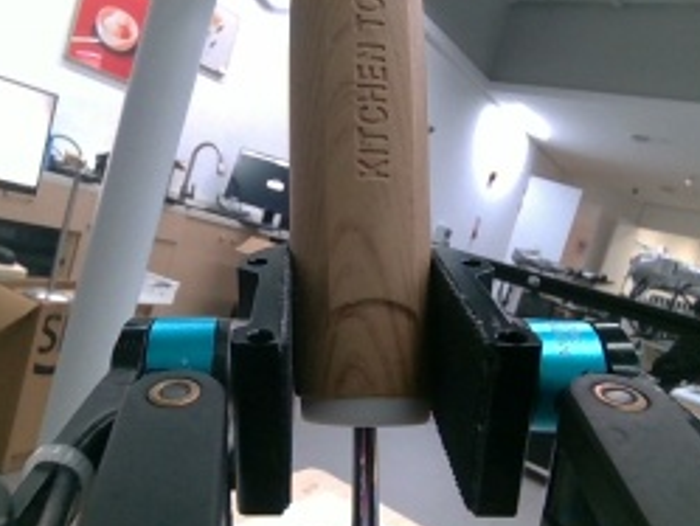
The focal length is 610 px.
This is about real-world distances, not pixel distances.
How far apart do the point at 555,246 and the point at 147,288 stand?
445.1 centimetres

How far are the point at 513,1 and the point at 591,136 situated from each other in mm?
1545

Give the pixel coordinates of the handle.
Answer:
(358, 147)

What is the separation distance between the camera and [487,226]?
19.738ft

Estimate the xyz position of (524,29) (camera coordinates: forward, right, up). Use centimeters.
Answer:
(601.7, 165.3, 223.5)

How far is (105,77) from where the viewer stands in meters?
3.181

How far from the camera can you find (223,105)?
382.2 cm

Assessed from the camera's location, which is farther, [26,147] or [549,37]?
[549,37]

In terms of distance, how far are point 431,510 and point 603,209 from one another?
4070 millimetres

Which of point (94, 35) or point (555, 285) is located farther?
point (94, 35)

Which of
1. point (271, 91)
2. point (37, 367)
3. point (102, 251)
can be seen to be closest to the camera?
point (102, 251)

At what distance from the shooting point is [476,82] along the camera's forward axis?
594.9 cm

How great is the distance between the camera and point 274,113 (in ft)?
13.865

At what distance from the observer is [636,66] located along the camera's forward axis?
5.616 m

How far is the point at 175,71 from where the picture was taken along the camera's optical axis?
18.1 cm

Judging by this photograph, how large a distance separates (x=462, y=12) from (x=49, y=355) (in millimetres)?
5044

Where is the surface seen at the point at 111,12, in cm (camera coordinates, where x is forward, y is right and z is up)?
(314.1, -126.5, 132.2)

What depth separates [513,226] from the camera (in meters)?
5.963
